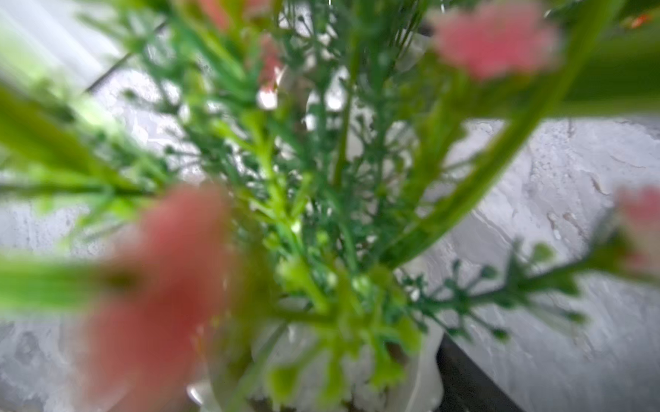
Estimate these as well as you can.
Is the distance from the camera to pixel <186, 381> greater than the distance to pixel <544, 298>? Reply YES or NO.
NO.
How far from pixel <418, 260> is pixel <186, 381>? (Unit: cm) Digits only.
14.1
Figure out whether pixel <78, 383> or pixel <573, 173> is nearer the camera.
pixel <78, 383>
What's the distance to pixel <579, 280> from the camera position? (Unit: cm) Digits only.
16.0
